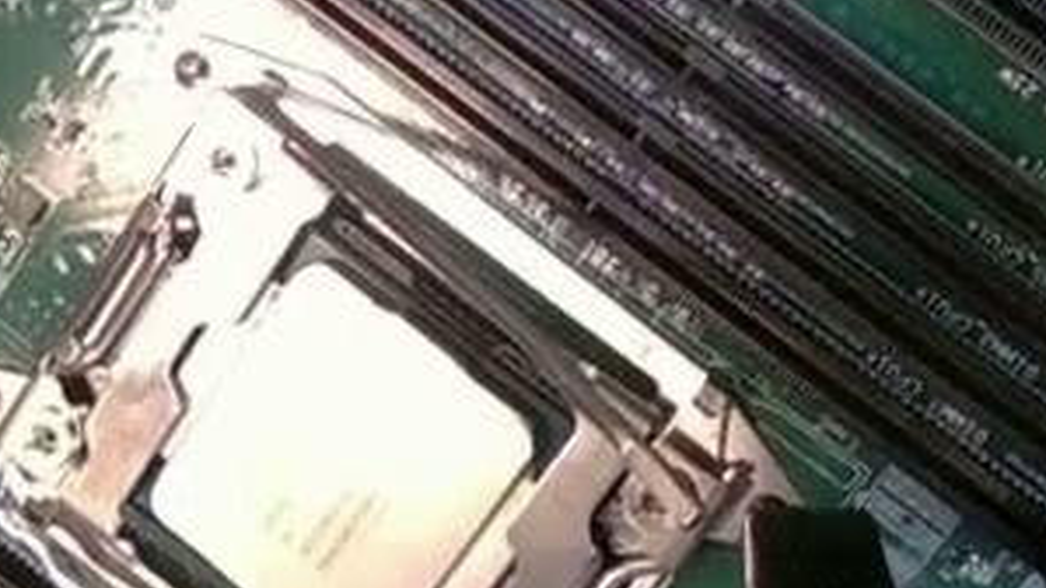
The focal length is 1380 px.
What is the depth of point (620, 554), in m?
0.173
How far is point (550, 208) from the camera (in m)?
0.172
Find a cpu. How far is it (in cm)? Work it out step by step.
Pixel: (337, 460)
Edges: (225, 378), (457, 559)
Span in the image = √((457 − 225)² + (559 − 378)²) = 294 px
Actual span ≈ 3.8 cm
Depth = focal length × actual span / span in the image = 1380 × 3.8 / 294 = 17.8 cm
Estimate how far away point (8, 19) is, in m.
0.184
